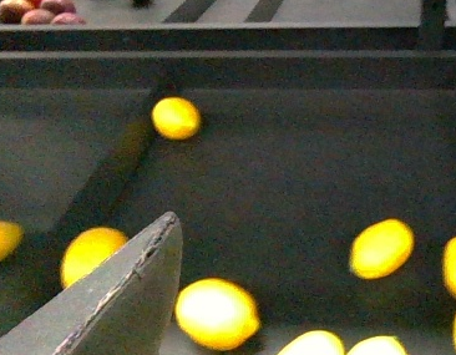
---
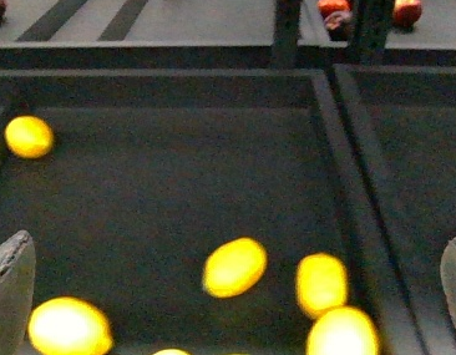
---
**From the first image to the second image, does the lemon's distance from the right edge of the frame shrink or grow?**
grow

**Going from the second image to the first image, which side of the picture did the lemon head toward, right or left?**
right

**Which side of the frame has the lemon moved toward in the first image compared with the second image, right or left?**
right

